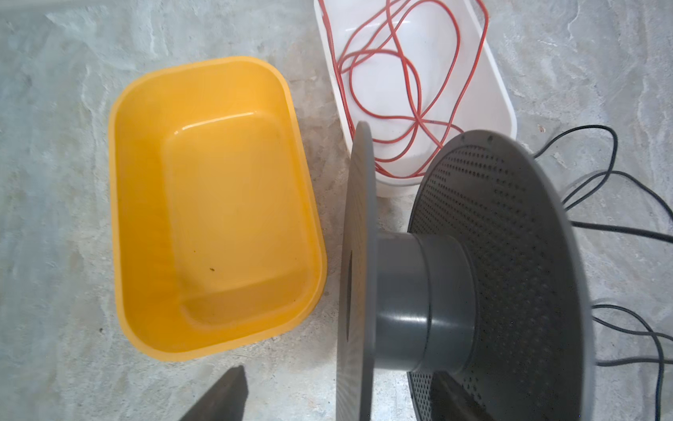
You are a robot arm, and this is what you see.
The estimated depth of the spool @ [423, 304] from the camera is thirteen centimetres.
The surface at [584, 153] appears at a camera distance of thirty-two centimetres.
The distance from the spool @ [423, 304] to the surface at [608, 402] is twenty-eight centimetres.
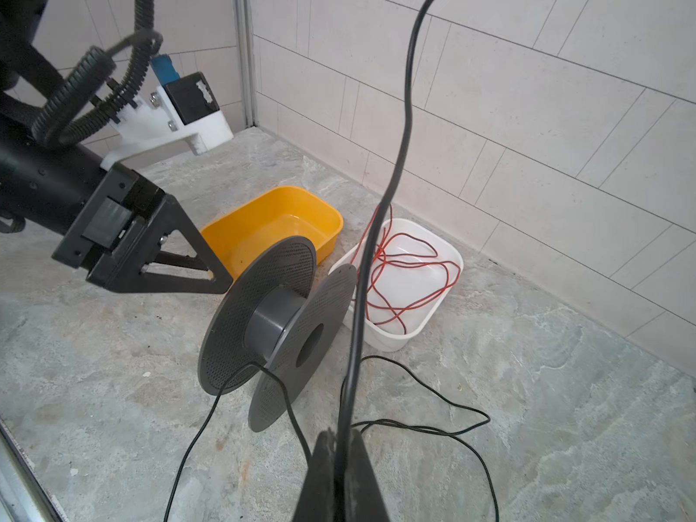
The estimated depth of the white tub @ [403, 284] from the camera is fifty-five centimetres.
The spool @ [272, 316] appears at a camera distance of twenty-nine centimetres.
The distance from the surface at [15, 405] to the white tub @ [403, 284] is fifty-six centimetres.
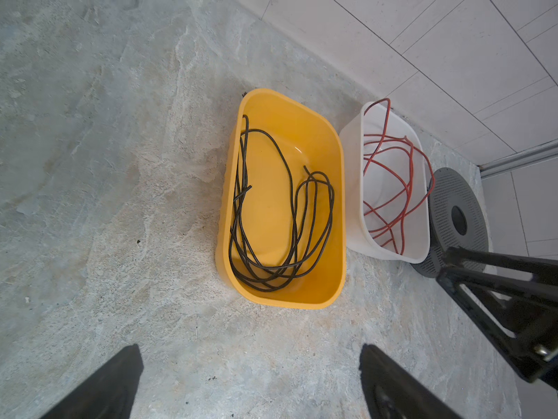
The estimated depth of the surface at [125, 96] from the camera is twenty-seven centimetres.
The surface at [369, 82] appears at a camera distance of fifty-eight centimetres.
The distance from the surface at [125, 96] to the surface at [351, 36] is forty-three centimetres.
